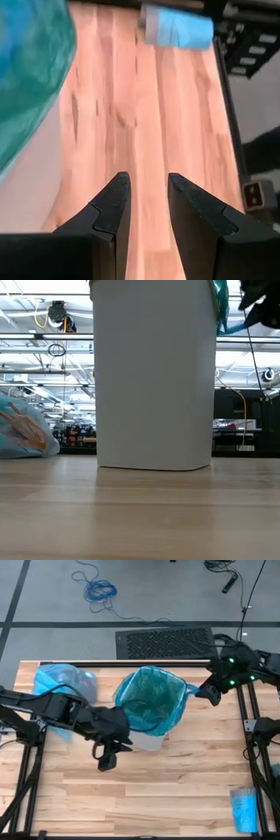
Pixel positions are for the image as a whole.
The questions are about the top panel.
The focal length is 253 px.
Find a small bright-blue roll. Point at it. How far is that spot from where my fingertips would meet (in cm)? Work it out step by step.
Where the fingertips would meet: at (152, 186), depth ≈ 11.0 cm
Small bright-blue roll: at (178, 28), depth ≈ 53.6 cm
Forward = object depth - fingertip depth = 53.6 - 11.0 = 42.6 cm
Right of the fingertips ≈ 9.5 cm
Down from the fingertips ≈ -26.3 cm
Straight-line distance = √(forward² + right² + down²) = √(42.6² + 9.5² + (-26.3)²) = 51.0 cm
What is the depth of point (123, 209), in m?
0.072
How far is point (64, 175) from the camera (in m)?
0.405
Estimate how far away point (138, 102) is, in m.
0.481
